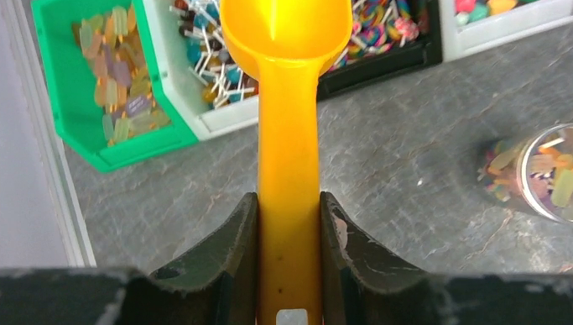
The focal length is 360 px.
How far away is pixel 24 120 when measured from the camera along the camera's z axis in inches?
19.55

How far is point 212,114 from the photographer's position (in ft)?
1.140

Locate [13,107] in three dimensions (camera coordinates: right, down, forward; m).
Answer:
(-0.366, -0.074, 0.489)

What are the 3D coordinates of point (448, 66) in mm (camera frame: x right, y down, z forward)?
(154, -91, 338)

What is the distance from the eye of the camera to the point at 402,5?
12.71 inches

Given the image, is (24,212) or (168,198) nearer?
(168,198)

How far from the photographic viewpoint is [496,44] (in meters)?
0.301

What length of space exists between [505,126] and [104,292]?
0.366m

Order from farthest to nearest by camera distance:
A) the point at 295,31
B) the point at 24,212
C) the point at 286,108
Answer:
1. the point at 24,212
2. the point at 295,31
3. the point at 286,108

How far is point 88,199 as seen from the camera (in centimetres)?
43.3

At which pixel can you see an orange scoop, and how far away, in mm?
(286, 2), 168 mm

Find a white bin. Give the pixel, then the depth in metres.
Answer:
(210,78), 0.371 metres

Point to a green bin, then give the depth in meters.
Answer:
[68,78], 0.372 meters

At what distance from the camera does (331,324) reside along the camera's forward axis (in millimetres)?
91

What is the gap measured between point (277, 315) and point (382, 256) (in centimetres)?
4.8

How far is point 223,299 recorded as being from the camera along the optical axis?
0.205 ft

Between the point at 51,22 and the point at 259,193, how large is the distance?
0.363m

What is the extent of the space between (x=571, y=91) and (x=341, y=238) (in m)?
0.332

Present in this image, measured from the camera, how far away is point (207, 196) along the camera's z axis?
0.396m

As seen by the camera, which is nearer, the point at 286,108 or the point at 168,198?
the point at 286,108
